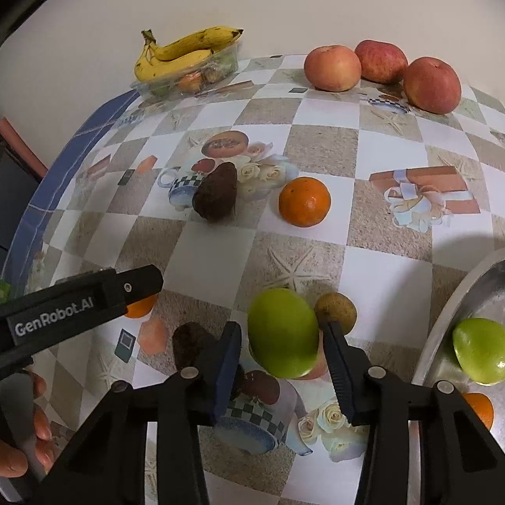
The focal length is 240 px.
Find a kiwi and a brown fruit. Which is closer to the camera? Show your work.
Kiwi: pixel (331, 305), depth ≈ 13.0 cm
Brown fruit: pixel (217, 192), depth ≈ 16.5 cm
Depths: 13.0 < 16.5
Closer to the camera: kiwi
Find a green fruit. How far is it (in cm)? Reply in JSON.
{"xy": [284, 332], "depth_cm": 11.3}
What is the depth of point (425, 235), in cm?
15.4
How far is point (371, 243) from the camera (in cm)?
16.0
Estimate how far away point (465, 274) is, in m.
0.139
